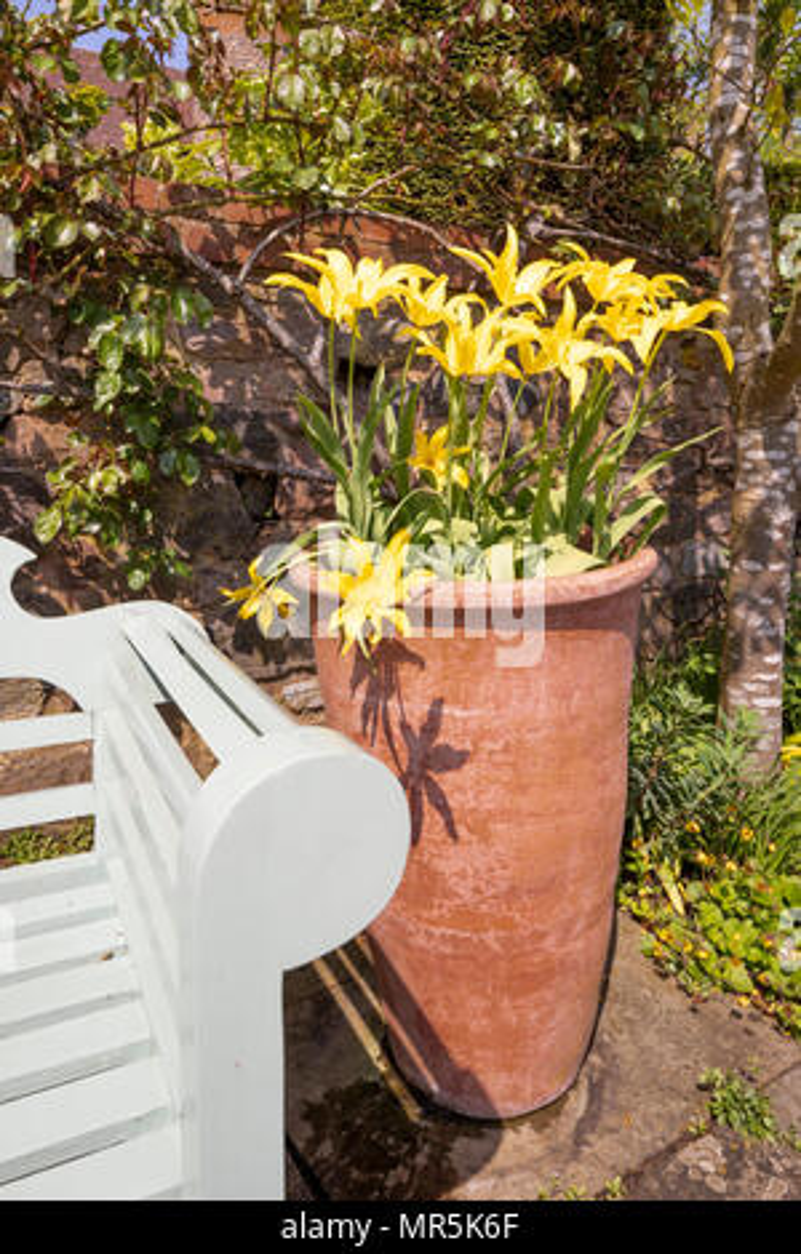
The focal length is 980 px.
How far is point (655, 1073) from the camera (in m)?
1.46
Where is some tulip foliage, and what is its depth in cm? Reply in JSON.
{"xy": [452, 446], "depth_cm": 126.8}
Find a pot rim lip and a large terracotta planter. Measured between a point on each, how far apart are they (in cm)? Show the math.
Pot rim lip: at (519, 588), depth: about 119.2 cm
Large terracotta planter: at (497, 839), depth: about 127.3 cm
Offset across the image: about 32.4 cm
Depth offset = 127.3 - 119.2 = 8.1 cm
Total distance = sqrt(offset across the image^2 + depth offset^2) = sqrt(32.4^2 + 8.1^2) = 33.4 cm
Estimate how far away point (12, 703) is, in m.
1.82
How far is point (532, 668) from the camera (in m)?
1.23
